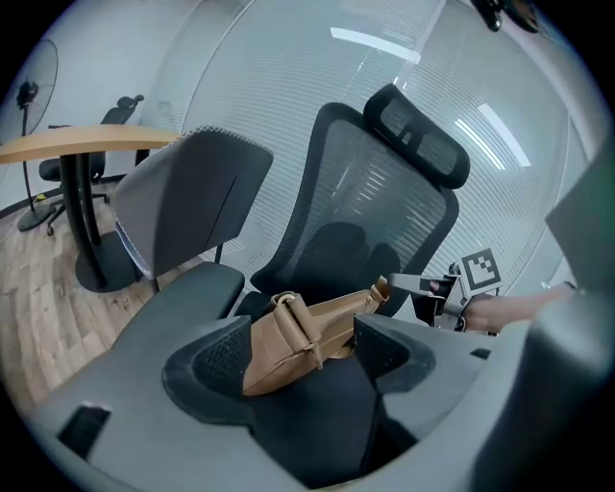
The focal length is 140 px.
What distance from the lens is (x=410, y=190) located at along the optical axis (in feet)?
1.131

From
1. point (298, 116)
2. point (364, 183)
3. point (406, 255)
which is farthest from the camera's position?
point (298, 116)

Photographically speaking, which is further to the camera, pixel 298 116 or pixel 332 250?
pixel 298 116

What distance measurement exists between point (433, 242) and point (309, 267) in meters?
0.407

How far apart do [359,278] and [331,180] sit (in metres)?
0.267

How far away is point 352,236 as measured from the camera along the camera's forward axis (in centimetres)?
35.3

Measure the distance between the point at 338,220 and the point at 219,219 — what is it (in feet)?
1.163

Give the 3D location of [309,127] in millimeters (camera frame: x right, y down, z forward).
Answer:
(8, -454, 465)

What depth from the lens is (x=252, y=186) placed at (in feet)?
1.402

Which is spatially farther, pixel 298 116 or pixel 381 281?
pixel 298 116

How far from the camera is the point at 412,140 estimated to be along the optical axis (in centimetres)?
29.4

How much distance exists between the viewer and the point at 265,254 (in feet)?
2.350

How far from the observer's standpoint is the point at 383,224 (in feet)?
1.176

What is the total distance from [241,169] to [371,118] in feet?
1.133

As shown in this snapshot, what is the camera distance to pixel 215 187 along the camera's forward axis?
0.291 metres

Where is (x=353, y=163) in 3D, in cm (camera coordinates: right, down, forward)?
(11.2, -20.2, 32.1)

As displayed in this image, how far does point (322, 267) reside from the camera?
36.2cm
